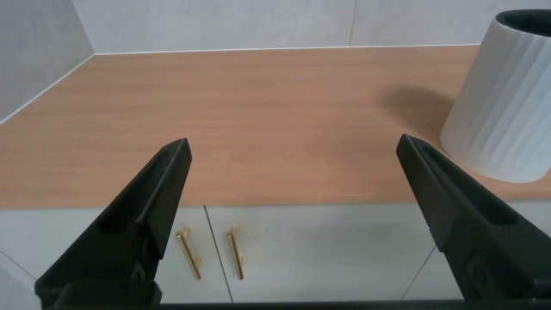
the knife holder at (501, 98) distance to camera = 34.5 cm
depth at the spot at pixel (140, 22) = 77.9 cm
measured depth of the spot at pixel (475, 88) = 37.0 cm
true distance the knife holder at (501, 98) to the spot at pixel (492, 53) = 5.7 cm
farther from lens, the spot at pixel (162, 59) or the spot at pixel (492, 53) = the spot at pixel (162, 59)
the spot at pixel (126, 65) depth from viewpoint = 76.4 cm
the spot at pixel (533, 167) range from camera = 38.6 cm
